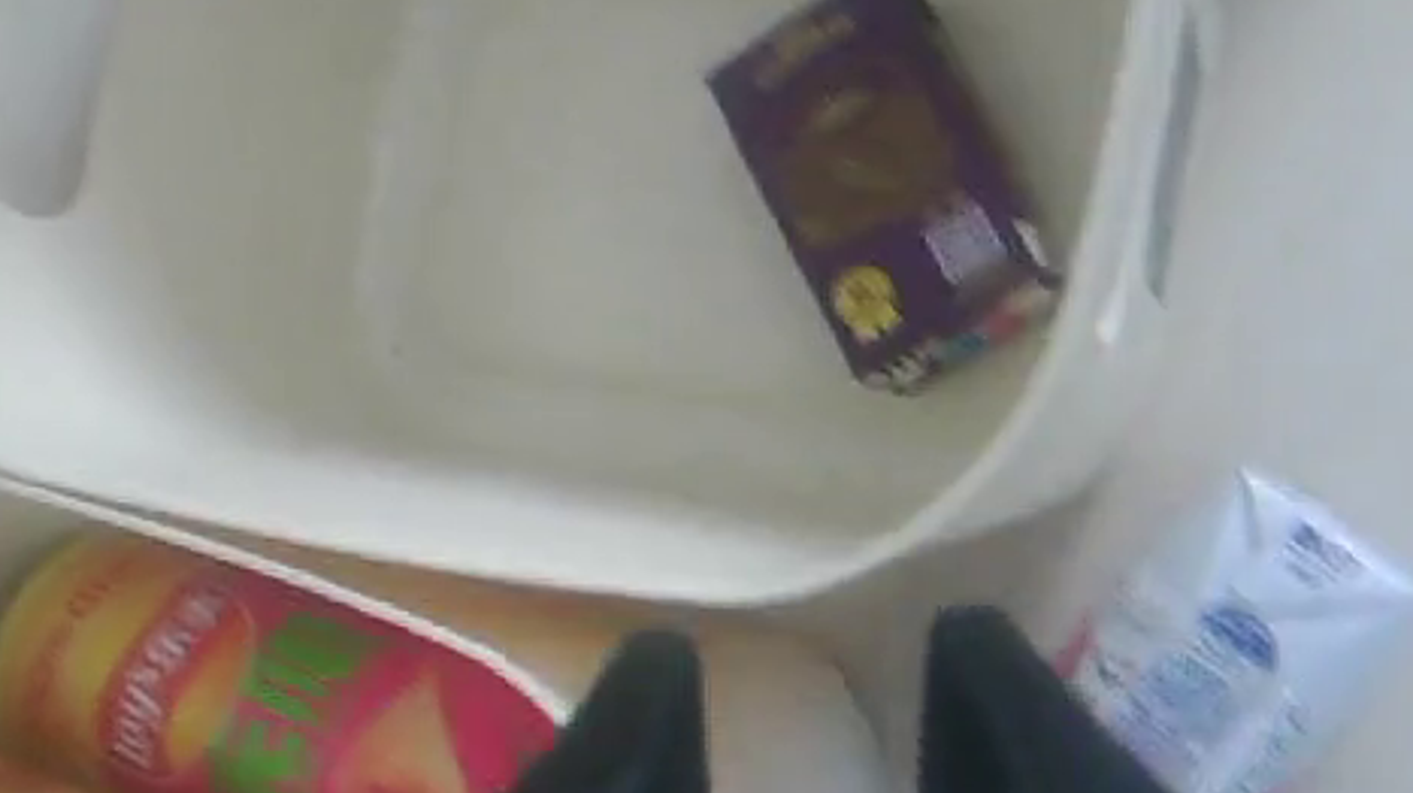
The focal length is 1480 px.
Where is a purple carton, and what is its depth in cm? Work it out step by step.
Location: (878, 177)
Endpoints: (800, 10), (975, 356)
Size in pixels = sqrt((975 - 800)^2 + (356 - 10)^2) = 388 px
Real size: about 8.7 cm
Distance from the camera = focal length * real size / size in pixels = 1480 * 8.7 / 388 = 33.2 cm
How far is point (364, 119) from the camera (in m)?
0.404
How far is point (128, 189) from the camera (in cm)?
35.0
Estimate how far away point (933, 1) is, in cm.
35.4
